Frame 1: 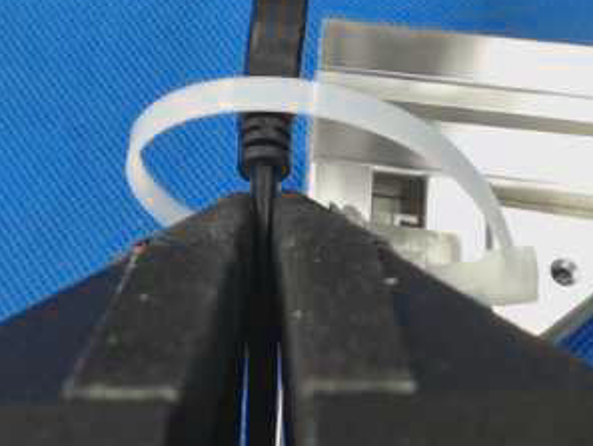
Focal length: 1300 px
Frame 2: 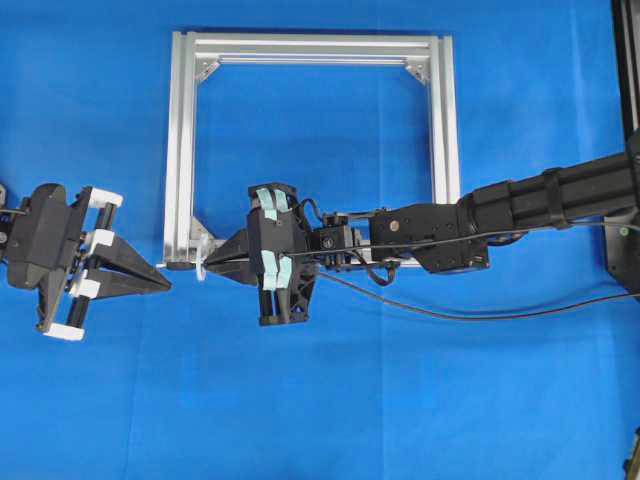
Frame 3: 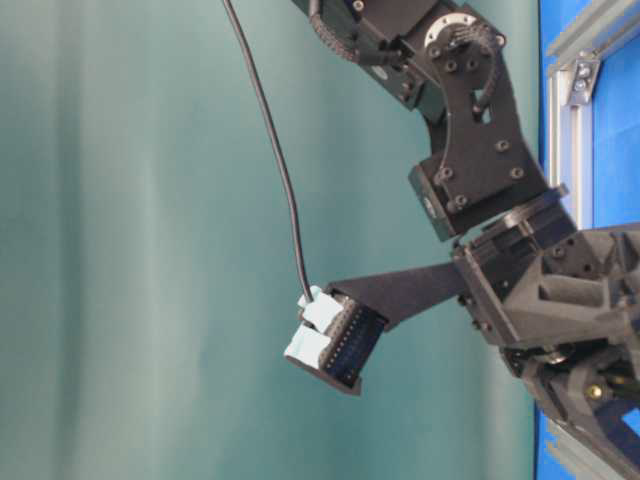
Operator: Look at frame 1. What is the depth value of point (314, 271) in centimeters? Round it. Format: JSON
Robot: {"answer_cm": 12}
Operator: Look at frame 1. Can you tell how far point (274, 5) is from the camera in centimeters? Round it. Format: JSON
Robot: {"answer_cm": 17}
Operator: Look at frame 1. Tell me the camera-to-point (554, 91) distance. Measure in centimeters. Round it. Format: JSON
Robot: {"answer_cm": 21}
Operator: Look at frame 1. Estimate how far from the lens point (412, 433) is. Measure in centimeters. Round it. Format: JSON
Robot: {"answer_cm": 8}
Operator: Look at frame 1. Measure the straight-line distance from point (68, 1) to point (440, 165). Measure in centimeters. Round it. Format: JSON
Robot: {"answer_cm": 12}
